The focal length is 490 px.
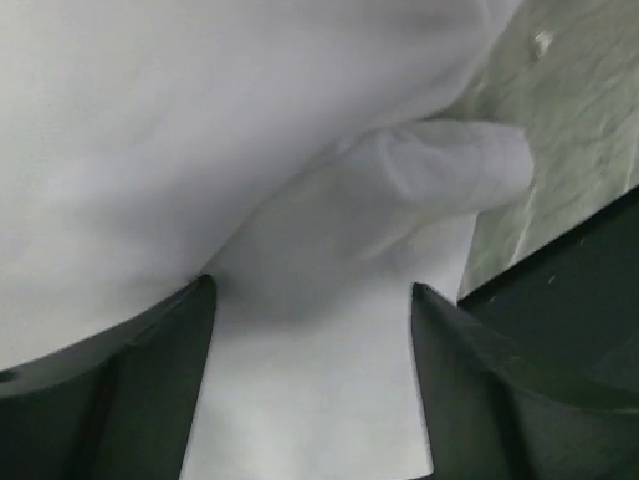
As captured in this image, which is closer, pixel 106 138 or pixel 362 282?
pixel 106 138

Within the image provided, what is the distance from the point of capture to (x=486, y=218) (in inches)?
6.74

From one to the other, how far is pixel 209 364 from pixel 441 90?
0.376ft

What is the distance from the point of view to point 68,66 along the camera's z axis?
11.5 cm

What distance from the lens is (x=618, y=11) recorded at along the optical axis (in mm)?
151

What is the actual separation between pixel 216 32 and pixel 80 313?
0.088 meters

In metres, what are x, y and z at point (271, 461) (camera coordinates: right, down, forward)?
(-0.018, 0.085, 0.187)

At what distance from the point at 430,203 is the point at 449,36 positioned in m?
0.048

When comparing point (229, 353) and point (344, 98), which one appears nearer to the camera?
point (344, 98)

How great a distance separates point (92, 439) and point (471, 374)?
6.3cm

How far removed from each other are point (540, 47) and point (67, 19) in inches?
5.22

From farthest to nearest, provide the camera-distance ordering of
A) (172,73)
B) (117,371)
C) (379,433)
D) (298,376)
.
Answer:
(379,433), (298,376), (172,73), (117,371)

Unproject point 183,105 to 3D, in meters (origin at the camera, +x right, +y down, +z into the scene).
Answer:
(-0.035, -0.035, 0.125)

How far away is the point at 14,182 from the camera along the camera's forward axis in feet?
0.404

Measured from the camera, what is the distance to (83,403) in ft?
0.241

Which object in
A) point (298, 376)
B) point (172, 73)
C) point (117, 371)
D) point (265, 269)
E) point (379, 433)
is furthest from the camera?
point (379, 433)

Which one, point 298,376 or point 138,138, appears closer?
point 138,138

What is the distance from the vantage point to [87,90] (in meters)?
0.118

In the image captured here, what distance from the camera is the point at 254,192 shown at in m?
0.139

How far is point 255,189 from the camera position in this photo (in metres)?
0.139

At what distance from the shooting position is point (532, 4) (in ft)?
0.466

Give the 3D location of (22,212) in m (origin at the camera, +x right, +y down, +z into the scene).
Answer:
(-0.077, -0.007, 0.126)

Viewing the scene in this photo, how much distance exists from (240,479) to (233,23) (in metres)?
0.160
